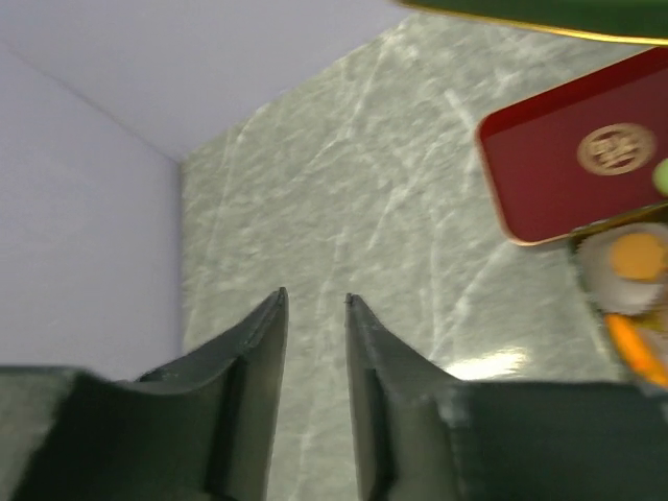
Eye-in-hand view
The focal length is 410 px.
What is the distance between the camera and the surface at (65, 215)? Approx. 0.524 m
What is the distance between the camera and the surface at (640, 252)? Approx. 0.337 m
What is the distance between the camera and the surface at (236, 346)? Approx. 0.093 m
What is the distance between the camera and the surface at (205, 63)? Approx. 0.610 m
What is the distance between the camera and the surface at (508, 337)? Approx. 0.383 m
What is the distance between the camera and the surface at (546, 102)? Approx. 0.436 m
